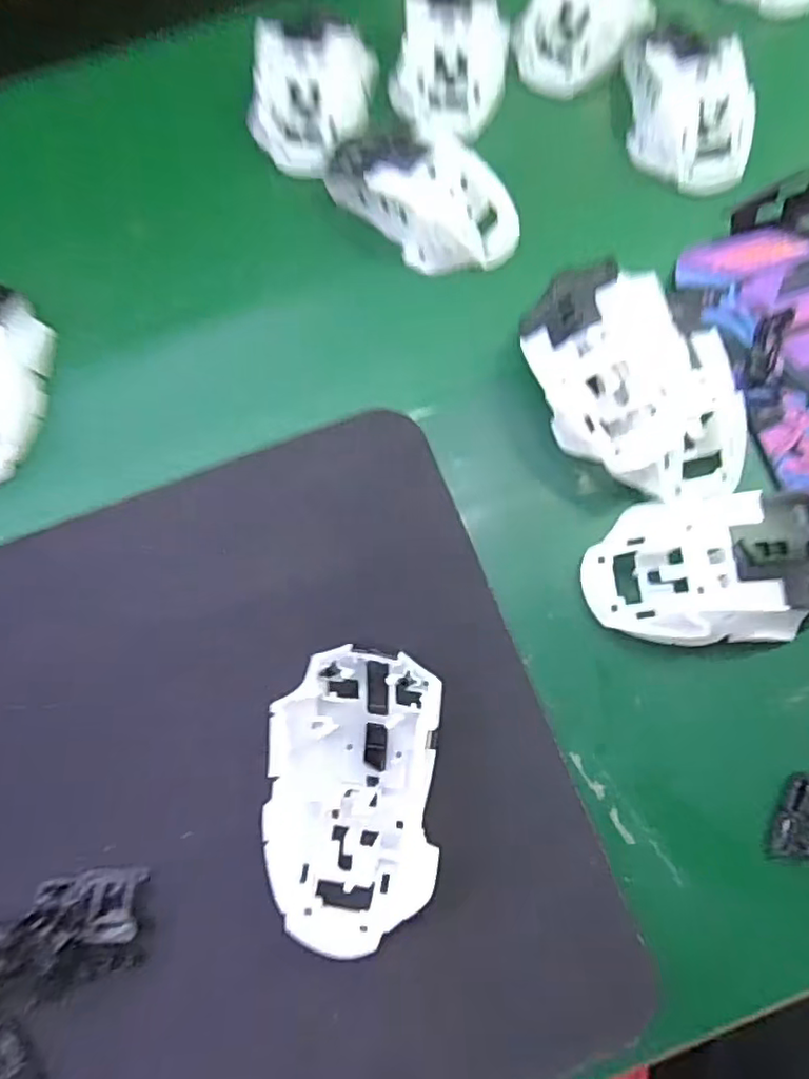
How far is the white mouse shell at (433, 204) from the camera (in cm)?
36.2
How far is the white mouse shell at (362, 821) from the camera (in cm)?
27.3
